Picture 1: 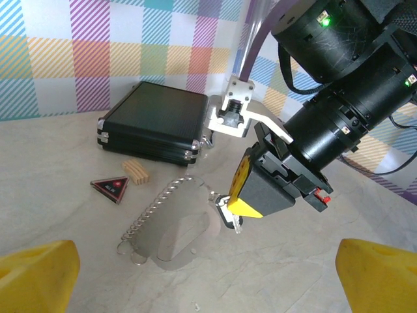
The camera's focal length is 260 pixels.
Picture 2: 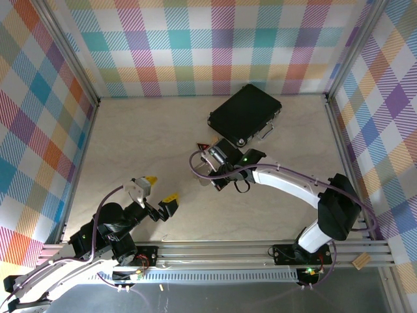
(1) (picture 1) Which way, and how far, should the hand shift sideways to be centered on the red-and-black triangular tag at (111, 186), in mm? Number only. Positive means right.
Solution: -160
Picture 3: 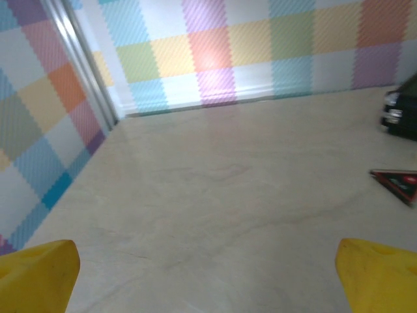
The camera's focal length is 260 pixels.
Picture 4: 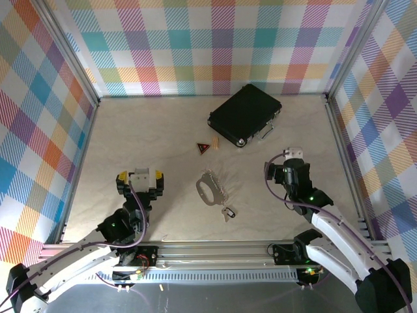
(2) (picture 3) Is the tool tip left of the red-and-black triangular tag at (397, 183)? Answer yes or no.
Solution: Yes
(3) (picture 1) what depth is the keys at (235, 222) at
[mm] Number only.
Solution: 293
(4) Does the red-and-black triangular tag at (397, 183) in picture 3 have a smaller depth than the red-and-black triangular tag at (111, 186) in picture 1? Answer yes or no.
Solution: Yes
